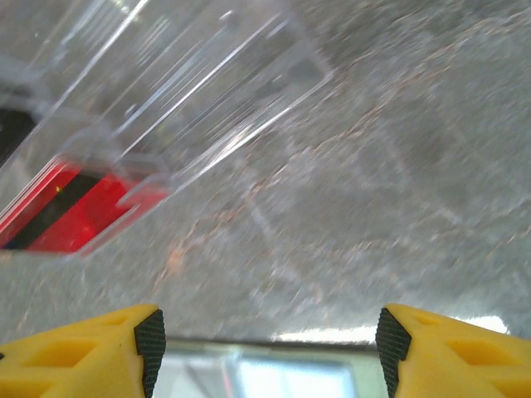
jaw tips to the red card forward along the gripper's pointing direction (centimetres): 7.4
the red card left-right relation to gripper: left
